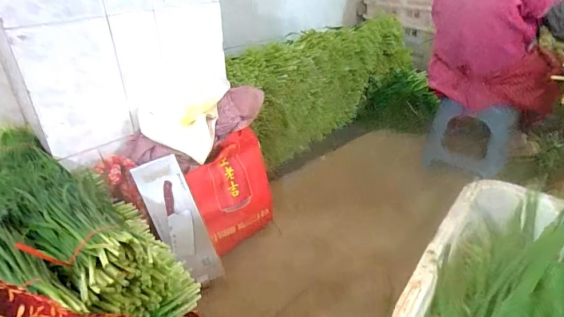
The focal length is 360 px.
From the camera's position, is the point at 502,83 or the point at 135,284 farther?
the point at 502,83

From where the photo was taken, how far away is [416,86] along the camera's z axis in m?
1.942

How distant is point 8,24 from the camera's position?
0.695 m

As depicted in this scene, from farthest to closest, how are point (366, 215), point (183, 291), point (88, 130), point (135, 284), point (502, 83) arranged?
1. point (502, 83)
2. point (366, 215)
3. point (88, 130)
4. point (183, 291)
5. point (135, 284)

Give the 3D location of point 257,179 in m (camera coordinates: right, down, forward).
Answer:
(-0.072, 0.060, 1.046)

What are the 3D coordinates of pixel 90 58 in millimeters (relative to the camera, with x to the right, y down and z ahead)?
(-450, -235, 855)

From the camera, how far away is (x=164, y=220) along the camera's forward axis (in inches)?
34.65

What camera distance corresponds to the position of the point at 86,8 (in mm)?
780

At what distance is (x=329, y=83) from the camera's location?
1.599 m

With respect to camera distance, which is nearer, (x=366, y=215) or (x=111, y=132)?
(x=111, y=132)

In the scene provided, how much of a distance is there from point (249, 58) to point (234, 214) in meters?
0.564

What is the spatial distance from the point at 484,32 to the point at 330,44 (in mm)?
615

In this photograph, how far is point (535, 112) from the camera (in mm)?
1296

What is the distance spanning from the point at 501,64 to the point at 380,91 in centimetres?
77.1

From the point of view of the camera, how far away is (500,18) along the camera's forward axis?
1.092 metres

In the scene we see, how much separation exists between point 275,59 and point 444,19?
587mm

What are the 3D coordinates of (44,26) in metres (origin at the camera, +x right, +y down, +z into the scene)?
(-0.477, -0.267, 0.733)

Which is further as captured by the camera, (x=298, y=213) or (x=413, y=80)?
(x=413, y=80)

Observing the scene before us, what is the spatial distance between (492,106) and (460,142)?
0.199 metres

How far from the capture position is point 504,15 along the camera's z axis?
3.539 feet

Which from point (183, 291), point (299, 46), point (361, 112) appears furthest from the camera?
point (361, 112)

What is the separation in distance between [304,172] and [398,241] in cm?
54.3

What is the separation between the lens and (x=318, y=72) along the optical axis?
153.6cm
